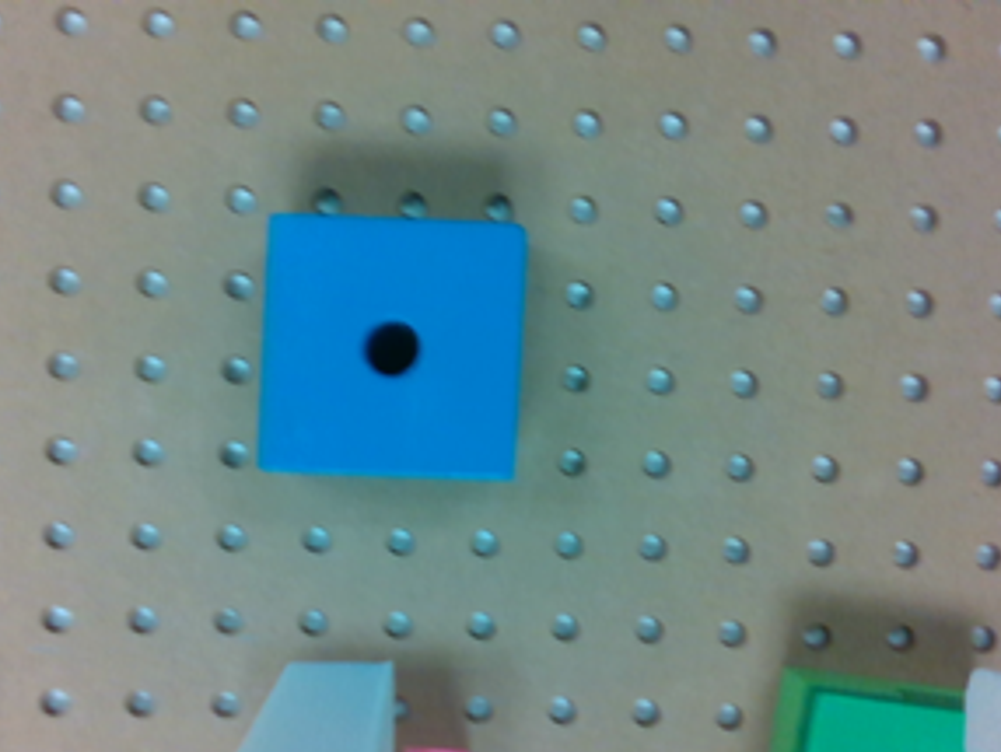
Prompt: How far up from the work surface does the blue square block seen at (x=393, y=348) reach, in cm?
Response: about 3.0 cm

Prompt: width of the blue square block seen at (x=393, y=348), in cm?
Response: about 6.8 cm

